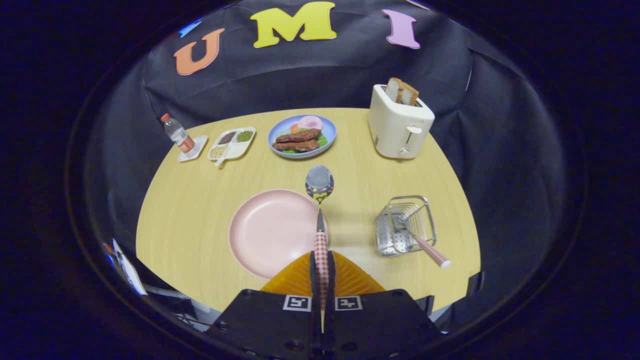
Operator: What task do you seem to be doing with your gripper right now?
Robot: Handling a spoon with a checkered handle
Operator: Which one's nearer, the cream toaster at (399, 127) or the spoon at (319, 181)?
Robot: The spoon
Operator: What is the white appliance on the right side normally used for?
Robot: It is a toaster, used for toasting slices of bread.
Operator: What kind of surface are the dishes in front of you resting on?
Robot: They are resting on a light wood-coloured table.
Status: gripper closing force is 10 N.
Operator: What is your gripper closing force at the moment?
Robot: My gripper closing force is 10 N.
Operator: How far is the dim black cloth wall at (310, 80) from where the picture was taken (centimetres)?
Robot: 55.2 centimeters
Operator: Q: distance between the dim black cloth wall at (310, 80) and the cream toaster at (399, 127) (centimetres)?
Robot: 48.5 centimeters
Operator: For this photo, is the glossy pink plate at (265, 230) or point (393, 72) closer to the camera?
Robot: The glossy pink plate at (265, 230)
